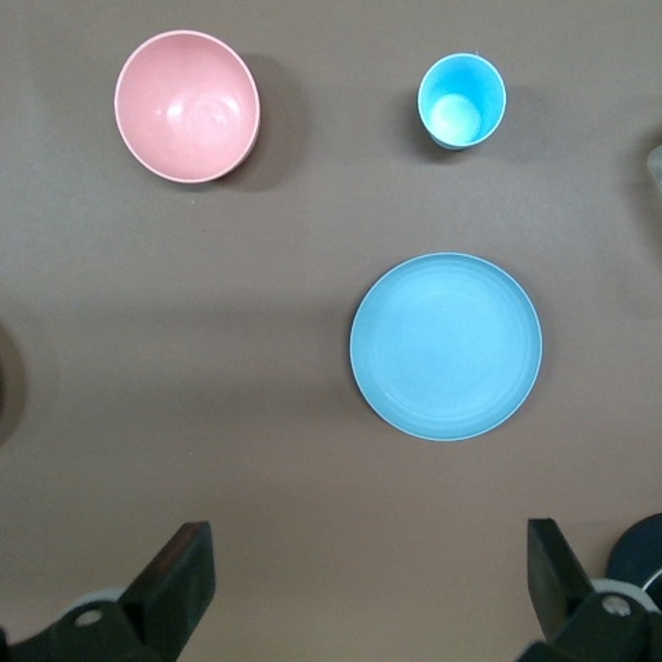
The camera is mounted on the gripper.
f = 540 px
What's the lateral misalignment of the blue plate at (446, 350) relative to the jaws?
A) left 2.2 inches
B) right 2.2 inches
-> B) right 2.2 inches
how much further does the gripper need to advance to be level with the blue plate at (446, 350)
A) 3.5 inches
B) 1.6 inches
C) 7.6 inches
D) 16.4 inches
-> D) 16.4 inches
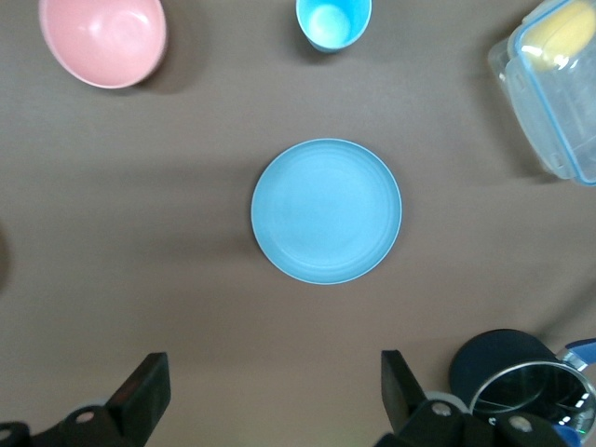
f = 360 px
What's the lateral misalignment of the blue plate at (328, 200) relative to the jaws?
A) left 2.1 inches
B) right 2.1 inches
-> B) right 2.1 inches
how much further does the gripper need to advance to be level with the blue plate at (328, 200)
A) 31.3 inches
B) 13.4 inches
C) 47.7 inches
D) 20.5 inches
-> B) 13.4 inches
